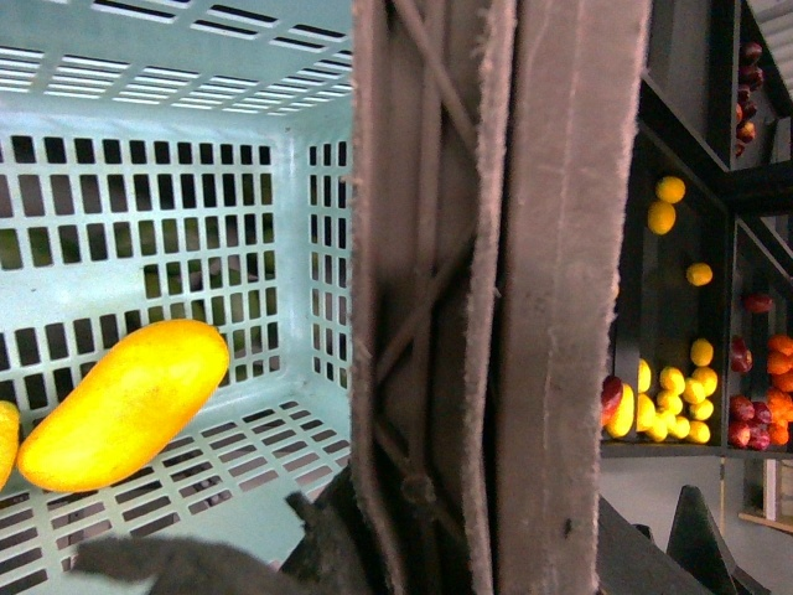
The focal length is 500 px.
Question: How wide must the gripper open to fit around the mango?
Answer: roughly 5.7 cm

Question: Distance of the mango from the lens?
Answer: roughly 25.7 cm

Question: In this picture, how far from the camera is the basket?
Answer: roughly 29.9 cm

